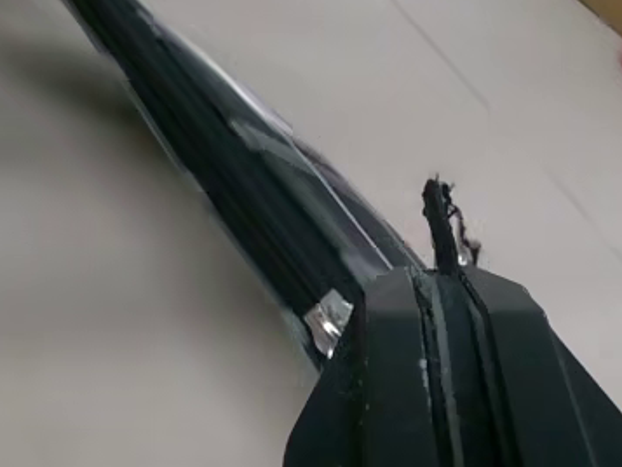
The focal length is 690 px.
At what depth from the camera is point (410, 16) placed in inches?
16.08

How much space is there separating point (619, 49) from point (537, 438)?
0.503 metres

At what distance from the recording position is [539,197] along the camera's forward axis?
0.323 meters

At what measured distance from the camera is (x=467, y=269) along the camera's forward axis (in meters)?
0.083

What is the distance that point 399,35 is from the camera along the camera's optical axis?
15.32 inches

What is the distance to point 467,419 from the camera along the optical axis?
63 millimetres

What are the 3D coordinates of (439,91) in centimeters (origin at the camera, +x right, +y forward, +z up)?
(6.9, 36.3, 7.6)

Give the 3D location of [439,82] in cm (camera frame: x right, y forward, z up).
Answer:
(7.0, 36.9, 8.2)

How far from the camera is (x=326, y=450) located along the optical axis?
6.3cm

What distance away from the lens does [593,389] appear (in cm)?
6.5

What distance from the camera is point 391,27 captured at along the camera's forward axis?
0.392 meters

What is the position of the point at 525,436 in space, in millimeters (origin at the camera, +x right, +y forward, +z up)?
(19, 59, -18)

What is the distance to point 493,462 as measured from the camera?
6.0 cm
